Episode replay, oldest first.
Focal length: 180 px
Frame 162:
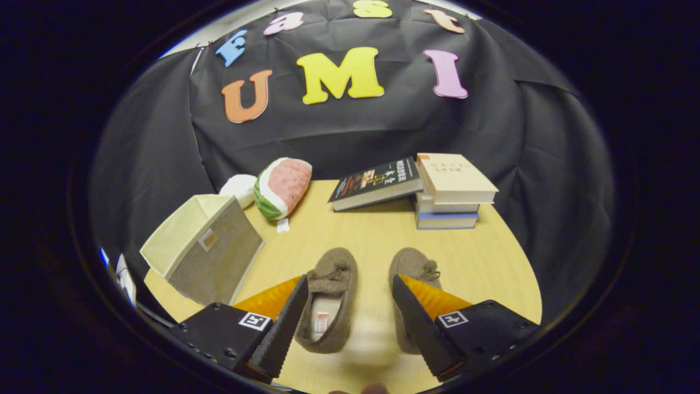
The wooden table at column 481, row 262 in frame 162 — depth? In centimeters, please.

Looks like 27cm.

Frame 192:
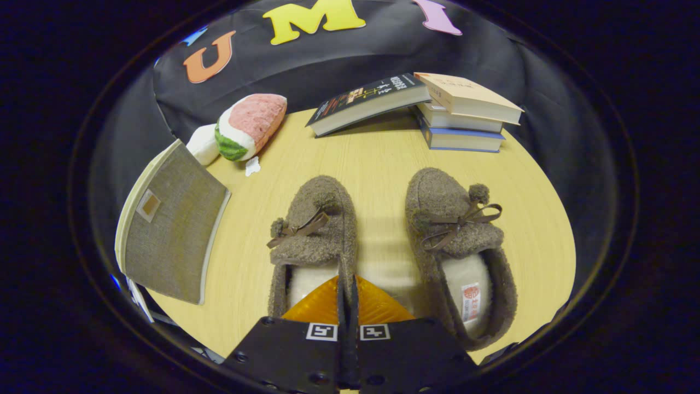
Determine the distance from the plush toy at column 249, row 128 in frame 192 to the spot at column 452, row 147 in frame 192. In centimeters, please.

Straight line: 43cm.

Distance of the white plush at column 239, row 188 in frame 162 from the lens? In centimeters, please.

Roughly 53cm.

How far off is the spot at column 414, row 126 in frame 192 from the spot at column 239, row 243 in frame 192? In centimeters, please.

It's about 43cm.

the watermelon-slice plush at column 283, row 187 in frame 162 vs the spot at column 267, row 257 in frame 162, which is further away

Looks like the watermelon-slice plush at column 283, row 187 in frame 162.

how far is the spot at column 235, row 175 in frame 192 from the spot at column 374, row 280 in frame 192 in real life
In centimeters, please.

39cm

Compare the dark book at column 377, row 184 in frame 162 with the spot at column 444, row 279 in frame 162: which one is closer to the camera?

The spot at column 444, row 279 in frame 162 is nearer.

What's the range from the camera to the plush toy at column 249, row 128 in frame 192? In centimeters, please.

The plush toy at column 249, row 128 in frame 192 sits about 31cm away.

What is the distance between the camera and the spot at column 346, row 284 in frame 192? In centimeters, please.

Looks like 12cm.

